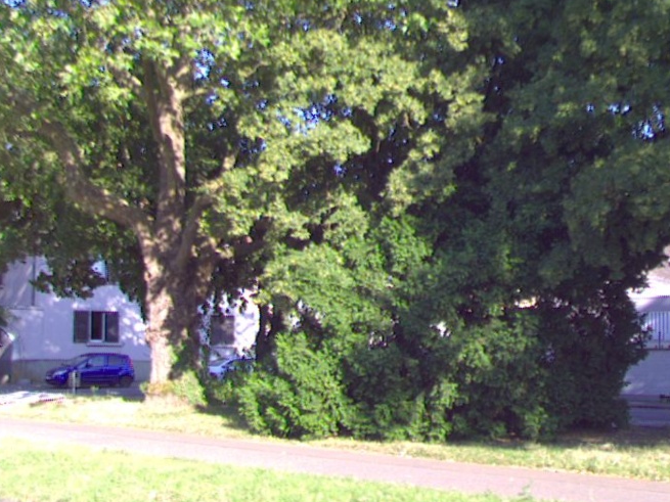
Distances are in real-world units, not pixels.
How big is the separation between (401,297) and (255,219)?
3255 mm

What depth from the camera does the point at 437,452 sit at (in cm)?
1551

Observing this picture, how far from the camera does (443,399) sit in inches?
619

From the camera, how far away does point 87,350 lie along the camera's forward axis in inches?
1968

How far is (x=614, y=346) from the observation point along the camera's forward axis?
59.3 feet

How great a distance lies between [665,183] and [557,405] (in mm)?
4649

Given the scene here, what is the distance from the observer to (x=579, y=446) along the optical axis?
646 inches

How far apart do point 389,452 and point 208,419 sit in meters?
7.66

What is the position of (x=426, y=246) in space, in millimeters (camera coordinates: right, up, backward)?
(1537, 69, -16904)

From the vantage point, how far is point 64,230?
26.9 m

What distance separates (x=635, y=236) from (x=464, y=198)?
14.2ft

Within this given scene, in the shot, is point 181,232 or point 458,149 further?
point 181,232

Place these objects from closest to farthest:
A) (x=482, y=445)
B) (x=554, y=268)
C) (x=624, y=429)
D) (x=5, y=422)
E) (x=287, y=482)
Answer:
(x=287, y=482) < (x=554, y=268) < (x=482, y=445) < (x=624, y=429) < (x=5, y=422)

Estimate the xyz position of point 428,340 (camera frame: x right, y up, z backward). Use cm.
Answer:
(144, -133, -1535)

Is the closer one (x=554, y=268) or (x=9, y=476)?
(x=9, y=476)

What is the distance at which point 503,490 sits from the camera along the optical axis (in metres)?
11.2

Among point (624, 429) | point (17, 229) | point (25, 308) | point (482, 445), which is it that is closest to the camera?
point (482, 445)

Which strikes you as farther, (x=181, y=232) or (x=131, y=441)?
(x=181, y=232)

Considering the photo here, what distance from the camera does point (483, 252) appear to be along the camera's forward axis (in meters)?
15.7

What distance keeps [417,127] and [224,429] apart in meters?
6.76

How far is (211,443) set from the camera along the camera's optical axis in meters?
18.0

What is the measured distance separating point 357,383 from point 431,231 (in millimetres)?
2744

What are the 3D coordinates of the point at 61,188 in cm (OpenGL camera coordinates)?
(-661, 145, -2591)
